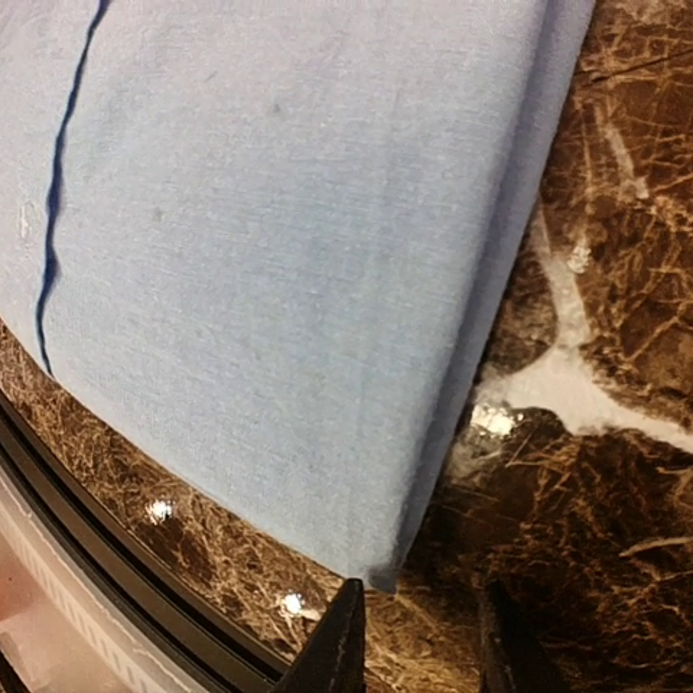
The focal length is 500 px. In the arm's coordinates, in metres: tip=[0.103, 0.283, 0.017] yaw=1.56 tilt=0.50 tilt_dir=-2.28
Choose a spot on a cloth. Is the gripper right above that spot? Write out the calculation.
Cloth: pixel (299, 181)
Spot straight below the gripper: (437, 577)
Gap right in the image: about -0.026 m
Gap up in the image: about 0.085 m
Image right, in the arm's axes = (cos(yaw), sin(yaw)) = (cos(1.56), sin(1.56)) = (0.011, 1.000)
Image up, in the arm's axes = (-sin(yaw), cos(yaw)) = (-1.000, 0.011)
Move = gap right * image right + gap up * image up = -0.026 * (0.011, 1.000) + 0.085 * (-1.000, 0.011) = (-0.085, -0.025) m
Goal = tip + move = (0.103, 0.283) + (-0.085, -0.025) = (0.018, 0.258) m
Length of the move = sqrt((-0.085)^2 + (-0.025)^2) = 0.089 m
Lined up (within 0.02 m)? 0.089 >= 0.02, so no
